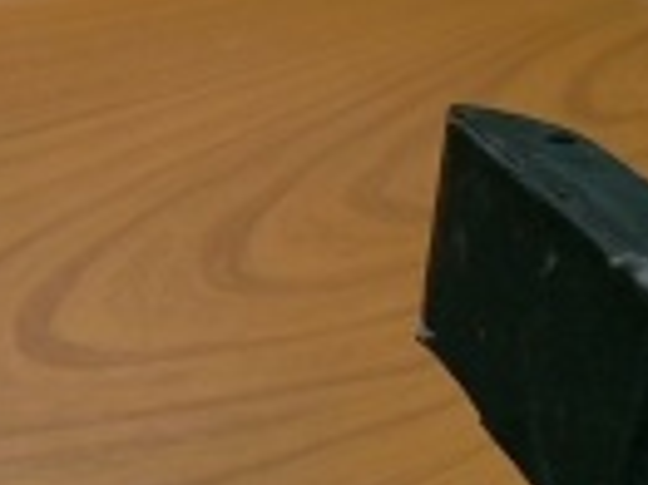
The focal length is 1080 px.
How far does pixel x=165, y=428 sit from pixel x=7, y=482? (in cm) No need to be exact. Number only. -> 3
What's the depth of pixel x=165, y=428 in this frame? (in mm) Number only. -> 195
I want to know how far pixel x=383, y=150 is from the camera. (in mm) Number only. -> 280
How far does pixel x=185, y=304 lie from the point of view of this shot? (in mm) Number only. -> 219
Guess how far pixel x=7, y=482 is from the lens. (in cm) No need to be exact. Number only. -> 18
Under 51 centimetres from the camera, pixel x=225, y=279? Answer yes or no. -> yes
